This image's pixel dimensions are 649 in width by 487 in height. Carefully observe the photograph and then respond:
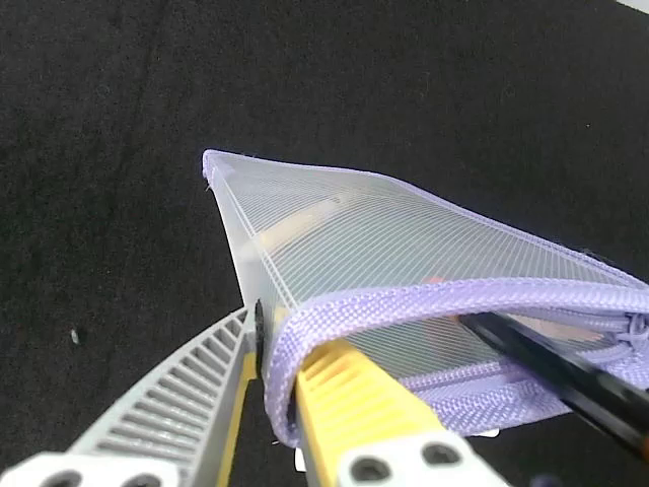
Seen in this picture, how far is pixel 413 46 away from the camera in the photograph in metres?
0.31

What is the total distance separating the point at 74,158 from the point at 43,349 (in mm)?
106

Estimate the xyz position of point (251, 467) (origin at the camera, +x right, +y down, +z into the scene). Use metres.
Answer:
(-0.042, 0.132, 0.272)

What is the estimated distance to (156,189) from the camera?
0.27 metres

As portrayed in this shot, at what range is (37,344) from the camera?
0.800ft

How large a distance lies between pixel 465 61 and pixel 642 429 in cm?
27.8

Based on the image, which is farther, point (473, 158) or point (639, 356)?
point (473, 158)

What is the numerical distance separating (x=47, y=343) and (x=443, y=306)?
22.4cm

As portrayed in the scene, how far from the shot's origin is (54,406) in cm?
24.1

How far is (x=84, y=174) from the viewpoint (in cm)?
26.2

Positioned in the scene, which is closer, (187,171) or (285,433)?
(285,433)

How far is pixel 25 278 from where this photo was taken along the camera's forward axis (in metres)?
0.25

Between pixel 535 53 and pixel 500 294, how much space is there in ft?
0.91

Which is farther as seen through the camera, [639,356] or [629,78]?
[629,78]

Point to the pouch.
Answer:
[385, 245]

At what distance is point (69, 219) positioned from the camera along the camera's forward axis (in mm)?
257

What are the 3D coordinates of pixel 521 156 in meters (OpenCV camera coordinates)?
(0.134, -0.059, 0.312)

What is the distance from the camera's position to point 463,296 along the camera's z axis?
0.373 ft
